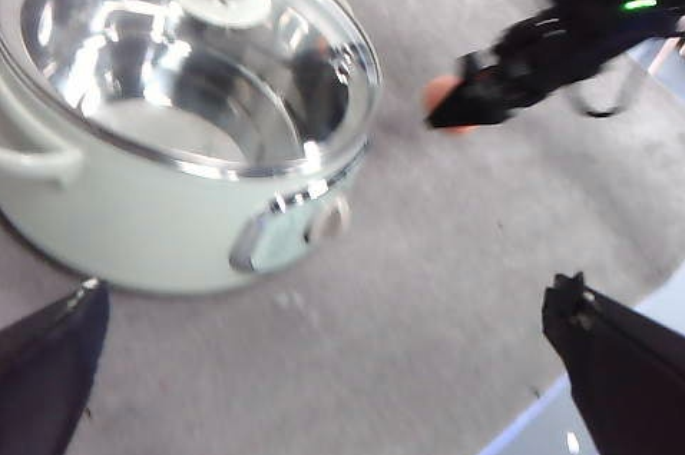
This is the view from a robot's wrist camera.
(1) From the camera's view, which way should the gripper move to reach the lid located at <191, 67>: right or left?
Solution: Left
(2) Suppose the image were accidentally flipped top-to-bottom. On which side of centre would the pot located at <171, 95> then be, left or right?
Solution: Left
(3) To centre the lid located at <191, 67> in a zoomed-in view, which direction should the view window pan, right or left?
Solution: Left
